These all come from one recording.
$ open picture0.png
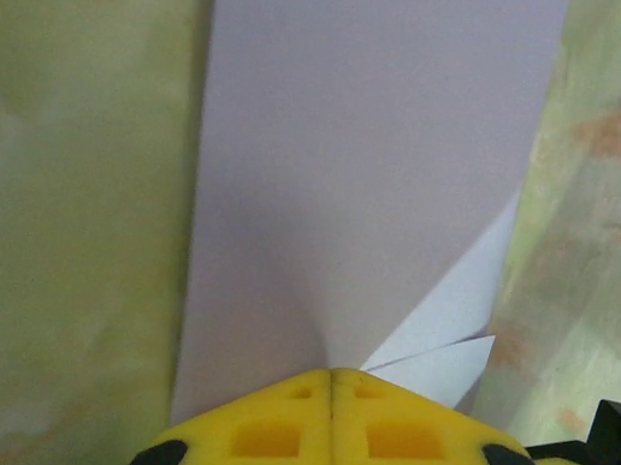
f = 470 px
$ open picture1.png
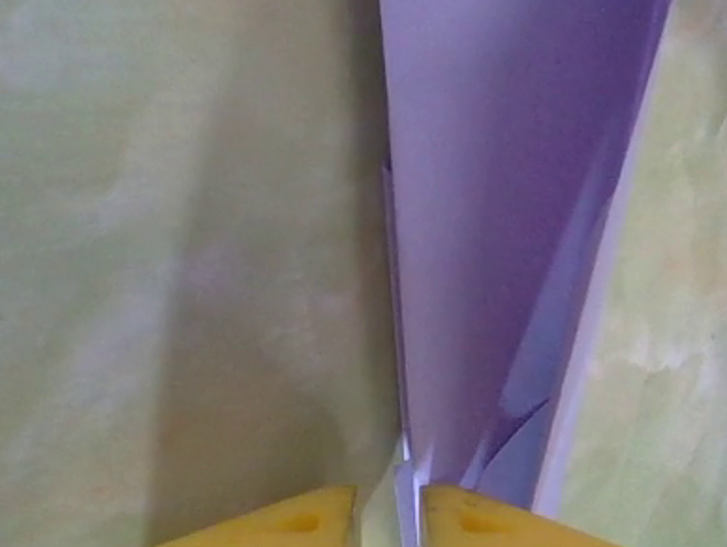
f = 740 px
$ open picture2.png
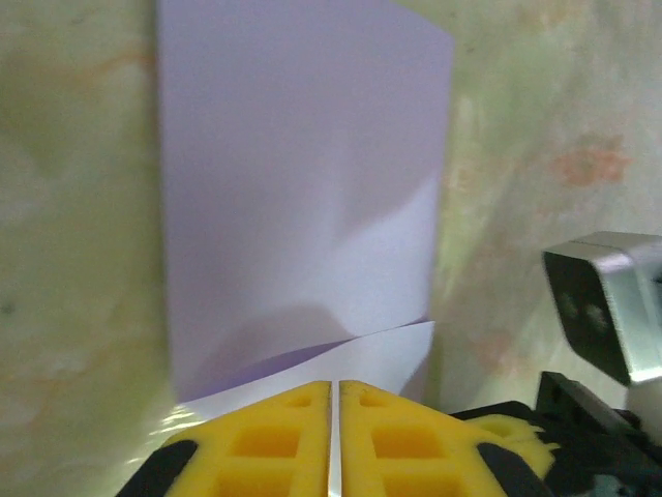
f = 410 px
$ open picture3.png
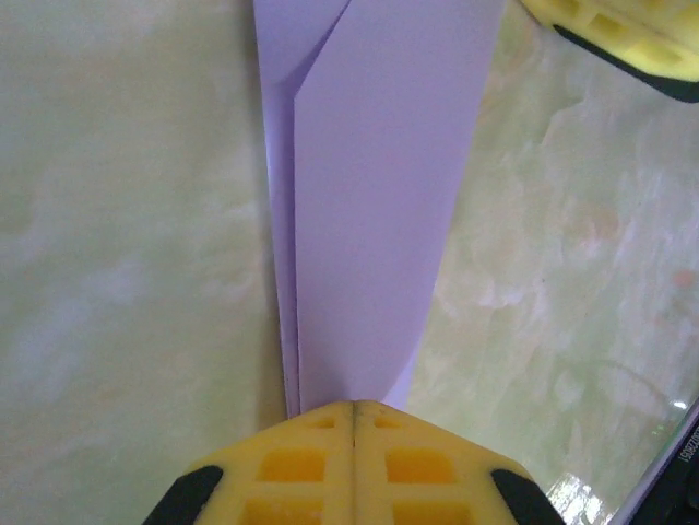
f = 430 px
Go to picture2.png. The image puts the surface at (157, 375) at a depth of 0.092 metres.
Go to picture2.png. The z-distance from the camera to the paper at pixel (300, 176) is 0.112 metres.
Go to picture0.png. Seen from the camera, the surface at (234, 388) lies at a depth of 0.080 metres.
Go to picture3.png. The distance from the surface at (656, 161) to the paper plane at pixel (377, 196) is 0.156 metres.
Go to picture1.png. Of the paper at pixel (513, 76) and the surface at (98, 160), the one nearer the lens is the surface at (98, 160).
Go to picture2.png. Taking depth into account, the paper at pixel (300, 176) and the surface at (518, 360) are 0.180 metres apart.
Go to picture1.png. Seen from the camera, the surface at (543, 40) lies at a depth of 0.108 metres.
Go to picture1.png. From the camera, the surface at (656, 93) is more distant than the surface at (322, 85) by 0.045 metres.
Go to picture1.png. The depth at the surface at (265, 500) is 0.089 metres.
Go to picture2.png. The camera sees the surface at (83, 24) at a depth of 0.075 metres.
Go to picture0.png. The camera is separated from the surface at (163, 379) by 0.070 metres.
